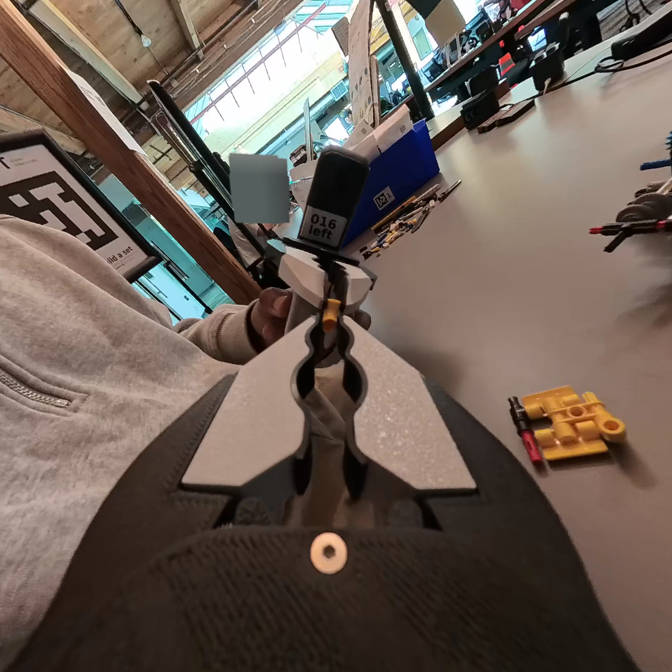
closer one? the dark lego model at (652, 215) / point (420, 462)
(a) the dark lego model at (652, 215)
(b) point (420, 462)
b
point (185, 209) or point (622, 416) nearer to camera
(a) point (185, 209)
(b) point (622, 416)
b
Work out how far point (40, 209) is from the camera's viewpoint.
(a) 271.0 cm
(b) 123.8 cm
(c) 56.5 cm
c
